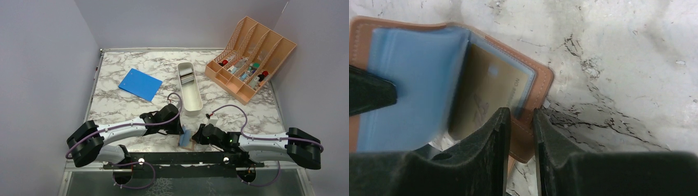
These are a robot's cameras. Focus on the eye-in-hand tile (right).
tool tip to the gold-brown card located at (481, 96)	4.1 centimetres
